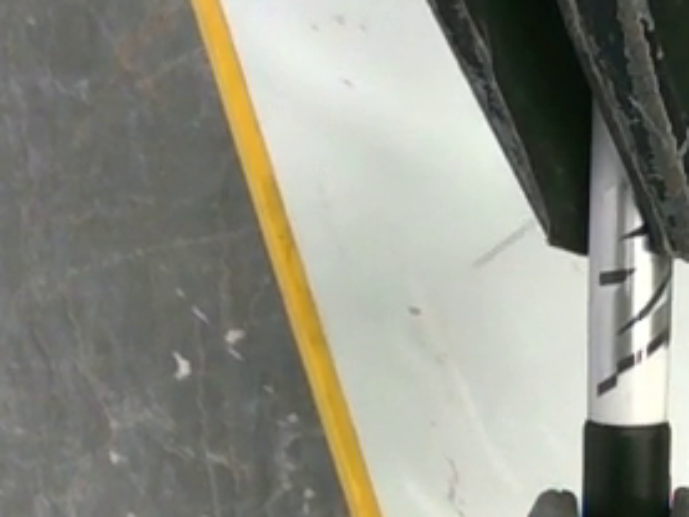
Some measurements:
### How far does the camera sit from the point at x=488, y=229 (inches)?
12.2 in from the camera.

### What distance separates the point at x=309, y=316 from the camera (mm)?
It's about 283 mm away.

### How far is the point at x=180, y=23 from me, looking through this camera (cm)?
50.3 cm or so.

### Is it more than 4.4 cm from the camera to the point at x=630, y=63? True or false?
True

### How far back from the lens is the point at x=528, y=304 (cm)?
Looks like 30.5 cm.

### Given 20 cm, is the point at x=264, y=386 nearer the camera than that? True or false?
False

